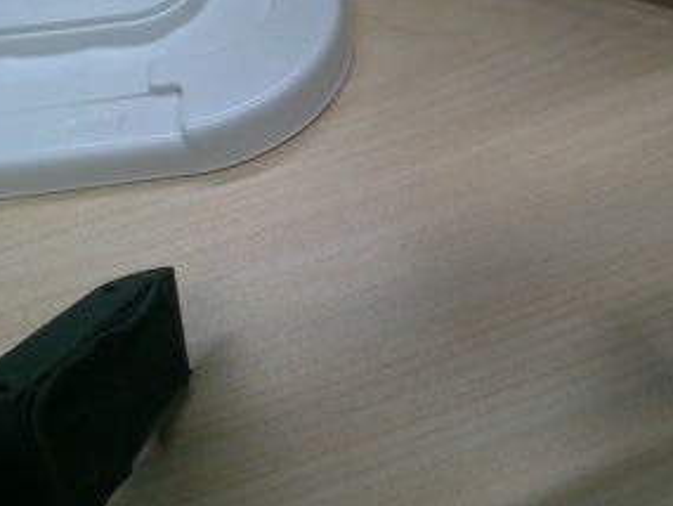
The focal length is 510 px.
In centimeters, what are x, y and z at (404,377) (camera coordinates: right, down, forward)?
(1.3, 2.4, 9.7)

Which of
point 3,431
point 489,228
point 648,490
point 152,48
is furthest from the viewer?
point 152,48

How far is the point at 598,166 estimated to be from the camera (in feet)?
0.38

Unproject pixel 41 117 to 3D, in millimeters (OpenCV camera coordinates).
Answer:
(-66, -31, 123)

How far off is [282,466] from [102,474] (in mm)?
34

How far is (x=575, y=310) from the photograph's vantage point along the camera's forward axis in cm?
10.0

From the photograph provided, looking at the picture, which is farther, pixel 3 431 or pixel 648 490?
pixel 648 490

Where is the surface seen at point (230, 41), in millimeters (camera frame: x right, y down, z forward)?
(-25, -51, 129)

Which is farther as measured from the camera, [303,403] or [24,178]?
[24,178]

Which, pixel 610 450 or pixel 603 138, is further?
pixel 603 138

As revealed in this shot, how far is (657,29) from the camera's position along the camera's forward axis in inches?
5.21

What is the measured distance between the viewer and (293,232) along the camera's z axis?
0.11 metres

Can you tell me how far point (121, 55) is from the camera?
13.2cm

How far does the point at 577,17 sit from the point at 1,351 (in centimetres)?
16.1

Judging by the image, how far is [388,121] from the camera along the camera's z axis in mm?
126

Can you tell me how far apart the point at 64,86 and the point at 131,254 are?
0.05m

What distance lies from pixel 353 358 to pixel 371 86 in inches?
2.78

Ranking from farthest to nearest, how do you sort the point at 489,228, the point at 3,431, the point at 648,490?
the point at 489,228 → the point at 648,490 → the point at 3,431

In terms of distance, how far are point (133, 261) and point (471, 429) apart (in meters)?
0.08

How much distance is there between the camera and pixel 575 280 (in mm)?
103

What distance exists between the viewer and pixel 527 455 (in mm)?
89

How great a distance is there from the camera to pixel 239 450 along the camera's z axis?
95mm

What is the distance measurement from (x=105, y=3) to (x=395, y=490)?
0.13 metres
